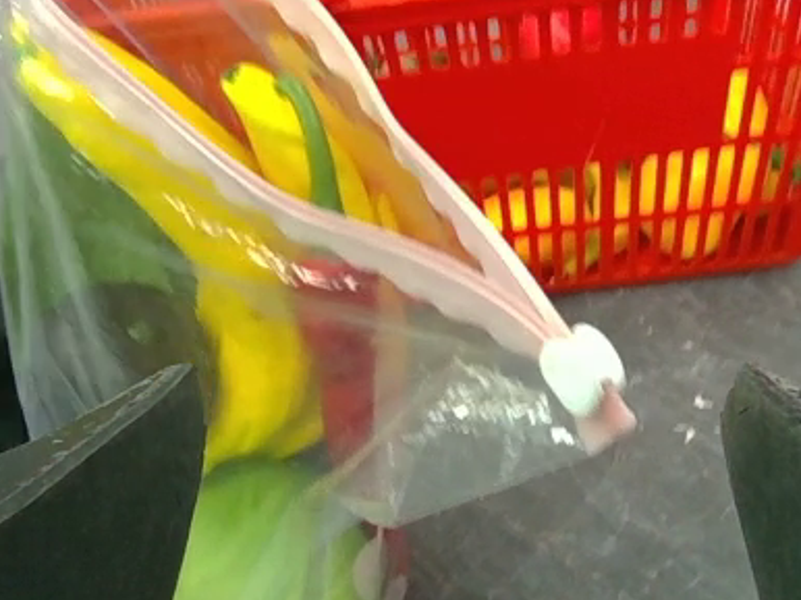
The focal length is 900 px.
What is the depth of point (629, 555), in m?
0.45
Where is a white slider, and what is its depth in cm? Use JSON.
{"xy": [577, 360], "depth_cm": 17.8}
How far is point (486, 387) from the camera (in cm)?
19.7
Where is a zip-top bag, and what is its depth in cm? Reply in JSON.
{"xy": [241, 235], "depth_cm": 22.1}
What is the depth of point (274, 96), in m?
0.26
